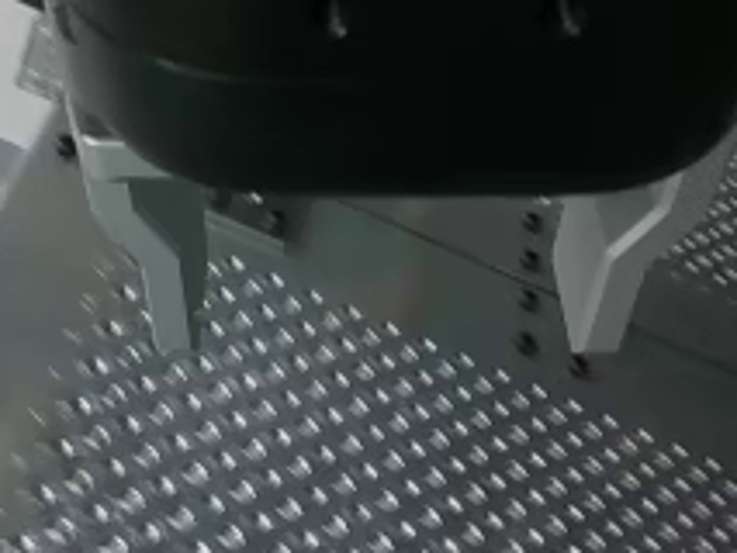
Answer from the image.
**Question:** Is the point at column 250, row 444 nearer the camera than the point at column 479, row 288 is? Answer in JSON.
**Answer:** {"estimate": true}

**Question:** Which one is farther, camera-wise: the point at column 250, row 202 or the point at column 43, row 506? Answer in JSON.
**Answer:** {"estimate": "point at column 250, row 202"}

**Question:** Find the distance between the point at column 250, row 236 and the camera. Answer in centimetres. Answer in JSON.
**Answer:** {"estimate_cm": 48.5}

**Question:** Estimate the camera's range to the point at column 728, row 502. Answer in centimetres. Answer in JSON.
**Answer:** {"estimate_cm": 52.4}

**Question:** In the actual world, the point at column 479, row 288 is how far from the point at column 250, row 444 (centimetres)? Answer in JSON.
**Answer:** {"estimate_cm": 16.7}

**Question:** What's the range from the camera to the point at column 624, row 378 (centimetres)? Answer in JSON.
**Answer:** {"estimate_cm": 54.5}

